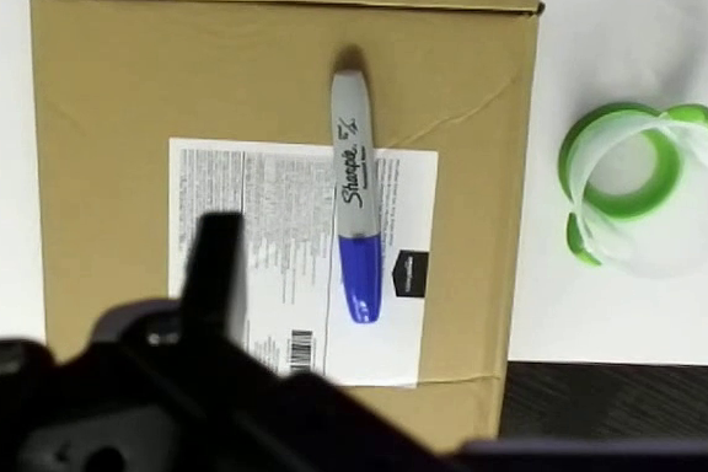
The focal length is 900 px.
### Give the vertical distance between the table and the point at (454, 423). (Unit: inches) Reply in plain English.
Its height is 3.6 inches.

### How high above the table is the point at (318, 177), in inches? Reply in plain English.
Its height is 3.4 inches.

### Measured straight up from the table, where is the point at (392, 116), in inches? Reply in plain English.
It's 3.4 inches up.

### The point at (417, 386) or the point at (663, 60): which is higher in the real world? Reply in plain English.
The point at (417, 386) is higher.

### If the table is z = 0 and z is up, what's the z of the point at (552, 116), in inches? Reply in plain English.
It's 0.0 inches up.

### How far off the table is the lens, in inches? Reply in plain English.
It's 20.9 inches up.

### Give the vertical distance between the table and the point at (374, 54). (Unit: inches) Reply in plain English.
Its height is 3.4 inches.

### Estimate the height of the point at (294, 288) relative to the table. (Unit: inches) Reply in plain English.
It's 3.5 inches up.

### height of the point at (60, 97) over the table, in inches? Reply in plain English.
It's 3.4 inches up.

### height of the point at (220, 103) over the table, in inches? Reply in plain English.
Its height is 3.4 inches.

